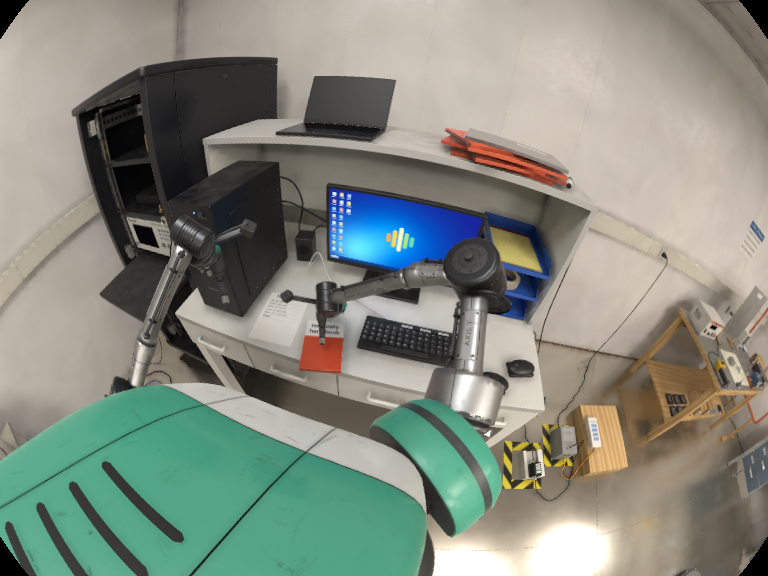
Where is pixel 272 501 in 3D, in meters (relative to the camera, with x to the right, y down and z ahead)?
(-0.044, 0.084, 0.079)

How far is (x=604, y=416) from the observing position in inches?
53.63

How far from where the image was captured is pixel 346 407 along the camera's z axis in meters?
1.475

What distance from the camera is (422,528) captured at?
0.094 metres

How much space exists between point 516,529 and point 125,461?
172.3 centimetres

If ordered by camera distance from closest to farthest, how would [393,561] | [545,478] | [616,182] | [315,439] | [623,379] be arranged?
[393,561]
[315,439]
[616,182]
[545,478]
[623,379]

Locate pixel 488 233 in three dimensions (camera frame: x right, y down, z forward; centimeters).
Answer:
(37.5, -19.6, 92.9)

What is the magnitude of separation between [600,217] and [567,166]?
36.6cm

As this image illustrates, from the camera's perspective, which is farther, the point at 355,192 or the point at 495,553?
the point at 495,553

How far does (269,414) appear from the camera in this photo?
0.529ft

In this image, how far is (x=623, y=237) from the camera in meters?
1.221

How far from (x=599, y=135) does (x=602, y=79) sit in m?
0.312

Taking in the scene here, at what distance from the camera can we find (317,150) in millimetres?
1026

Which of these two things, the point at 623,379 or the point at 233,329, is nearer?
the point at 233,329

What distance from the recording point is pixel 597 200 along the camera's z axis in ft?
3.909

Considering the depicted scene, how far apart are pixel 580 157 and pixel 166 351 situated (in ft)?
9.426

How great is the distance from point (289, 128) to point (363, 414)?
143.0 centimetres

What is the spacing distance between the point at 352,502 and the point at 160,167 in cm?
97.0

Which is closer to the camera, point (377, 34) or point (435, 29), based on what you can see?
point (435, 29)

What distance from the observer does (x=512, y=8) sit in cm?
69.0

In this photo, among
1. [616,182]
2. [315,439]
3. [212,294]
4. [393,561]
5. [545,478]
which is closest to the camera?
[393,561]

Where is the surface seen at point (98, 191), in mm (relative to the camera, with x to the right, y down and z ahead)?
(-1314, -444, 718)

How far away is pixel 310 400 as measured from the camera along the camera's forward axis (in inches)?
58.12
